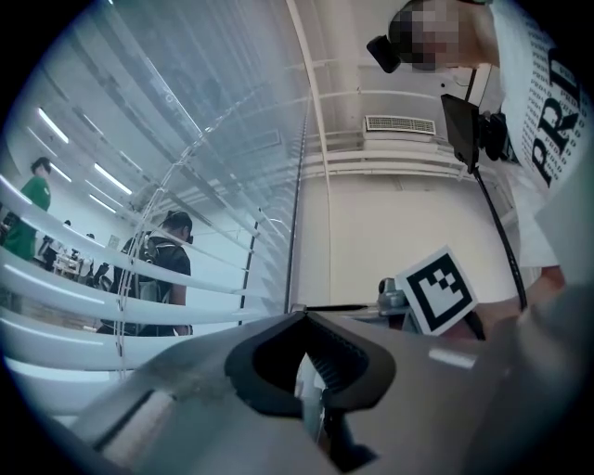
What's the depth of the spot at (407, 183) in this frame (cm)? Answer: 166.9
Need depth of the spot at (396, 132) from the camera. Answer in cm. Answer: 110.7
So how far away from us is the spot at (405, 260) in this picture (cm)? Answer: 130.8
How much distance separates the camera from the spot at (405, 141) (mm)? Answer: 1176
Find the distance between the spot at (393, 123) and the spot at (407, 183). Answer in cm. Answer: 95.3
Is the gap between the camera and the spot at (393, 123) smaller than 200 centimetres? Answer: yep
